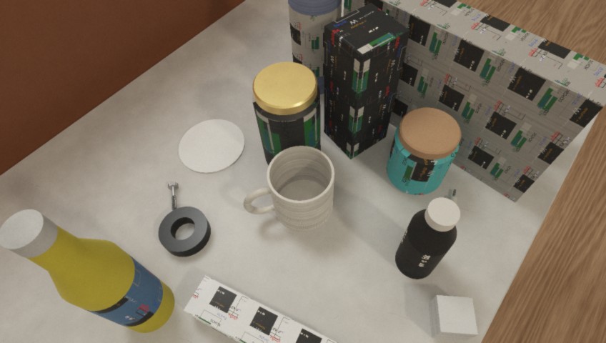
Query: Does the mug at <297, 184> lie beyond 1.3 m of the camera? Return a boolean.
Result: false
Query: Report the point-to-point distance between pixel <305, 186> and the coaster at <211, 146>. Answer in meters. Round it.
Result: Looks like 0.16 m.
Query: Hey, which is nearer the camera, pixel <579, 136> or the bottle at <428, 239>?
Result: Pretty sure it's the bottle at <428, 239>.
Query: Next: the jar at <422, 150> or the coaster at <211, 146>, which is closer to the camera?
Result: Closer: the jar
